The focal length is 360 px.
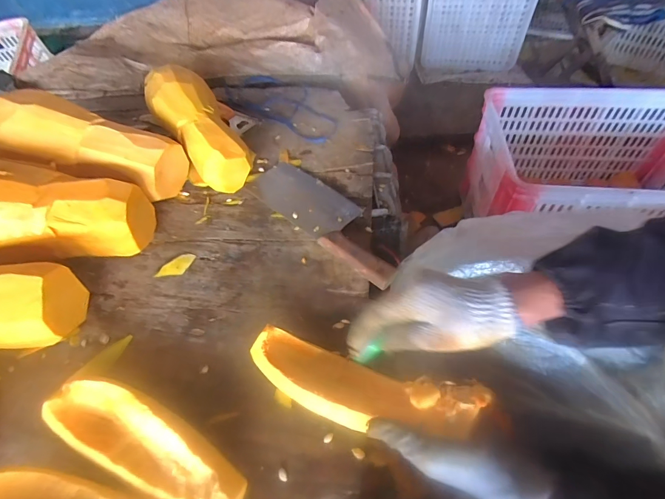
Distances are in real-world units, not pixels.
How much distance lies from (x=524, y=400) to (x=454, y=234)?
0.201 m

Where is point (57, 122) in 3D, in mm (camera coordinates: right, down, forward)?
(-410, -189, 540)

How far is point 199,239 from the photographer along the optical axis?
553 mm

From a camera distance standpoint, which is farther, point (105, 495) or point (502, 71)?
point (502, 71)

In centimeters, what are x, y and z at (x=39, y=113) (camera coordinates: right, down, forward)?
(-43.3, -20.0, 53.4)

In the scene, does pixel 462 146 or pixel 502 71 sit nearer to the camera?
pixel 462 146

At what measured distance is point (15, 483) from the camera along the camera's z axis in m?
0.348

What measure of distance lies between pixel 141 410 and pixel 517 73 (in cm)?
159.6

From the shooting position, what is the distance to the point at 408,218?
99.4 cm

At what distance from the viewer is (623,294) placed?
0.981ft

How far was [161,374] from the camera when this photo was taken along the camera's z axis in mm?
430

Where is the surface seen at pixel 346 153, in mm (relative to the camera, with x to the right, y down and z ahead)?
(26, -174, 655)

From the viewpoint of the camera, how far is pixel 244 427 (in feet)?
1.301

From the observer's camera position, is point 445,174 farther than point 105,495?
Yes

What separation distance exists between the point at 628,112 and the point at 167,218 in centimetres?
107.4

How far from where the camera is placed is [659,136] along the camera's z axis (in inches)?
36.63

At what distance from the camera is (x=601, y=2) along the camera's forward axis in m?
1.118

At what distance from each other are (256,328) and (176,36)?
2.909 ft

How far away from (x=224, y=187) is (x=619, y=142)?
40.56 inches

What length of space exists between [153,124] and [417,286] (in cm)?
66.9

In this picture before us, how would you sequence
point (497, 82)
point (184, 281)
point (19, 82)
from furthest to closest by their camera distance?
point (497, 82) > point (19, 82) > point (184, 281)

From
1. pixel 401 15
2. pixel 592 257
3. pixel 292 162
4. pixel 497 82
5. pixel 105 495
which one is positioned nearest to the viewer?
pixel 592 257

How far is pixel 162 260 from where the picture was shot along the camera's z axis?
0.533m
